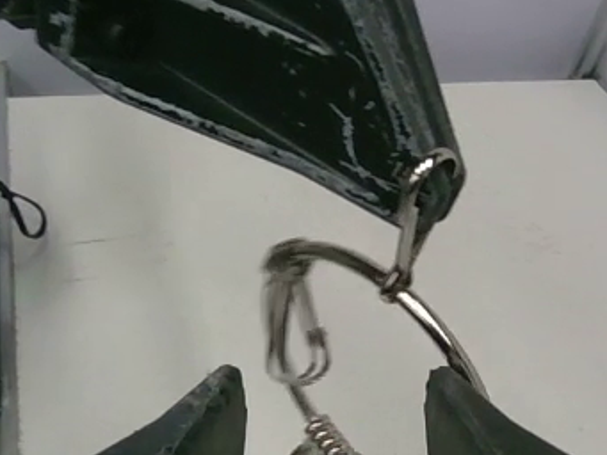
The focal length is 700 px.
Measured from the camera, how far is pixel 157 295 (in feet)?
1.81

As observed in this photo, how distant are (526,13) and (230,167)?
454mm

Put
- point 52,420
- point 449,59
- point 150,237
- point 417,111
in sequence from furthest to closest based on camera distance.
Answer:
point 449,59 > point 150,237 > point 52,420 > point 417,111

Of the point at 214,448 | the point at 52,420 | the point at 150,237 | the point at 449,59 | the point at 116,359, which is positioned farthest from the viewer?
the point at 449,59

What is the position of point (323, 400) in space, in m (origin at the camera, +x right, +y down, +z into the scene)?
(0.014, 0.128, 0.501)

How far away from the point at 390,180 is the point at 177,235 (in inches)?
19.09

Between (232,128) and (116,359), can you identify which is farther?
(116,359)

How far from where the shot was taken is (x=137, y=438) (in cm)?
10.0

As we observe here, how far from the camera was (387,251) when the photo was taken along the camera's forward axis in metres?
0.62

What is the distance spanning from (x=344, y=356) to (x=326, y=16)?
0.43 m

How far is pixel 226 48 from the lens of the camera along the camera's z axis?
14.2cm

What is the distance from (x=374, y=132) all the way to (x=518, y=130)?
2.308 ft

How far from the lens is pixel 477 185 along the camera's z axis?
70.8 cm

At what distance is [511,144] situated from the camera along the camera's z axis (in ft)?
2.52

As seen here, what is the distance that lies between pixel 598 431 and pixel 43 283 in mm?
446

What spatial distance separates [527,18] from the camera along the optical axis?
884 millimetres

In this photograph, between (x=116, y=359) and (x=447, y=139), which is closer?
(x=447, y=139)

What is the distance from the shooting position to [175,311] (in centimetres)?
54.3

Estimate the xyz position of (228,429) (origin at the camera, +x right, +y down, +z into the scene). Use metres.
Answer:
(-0.013, 0.036, 0.121)

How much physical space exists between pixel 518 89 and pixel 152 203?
480 mm

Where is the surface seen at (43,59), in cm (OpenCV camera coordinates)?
(-26.9, -17.2, 75.4)

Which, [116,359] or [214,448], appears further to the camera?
[116,359]

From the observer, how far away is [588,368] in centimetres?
55.3
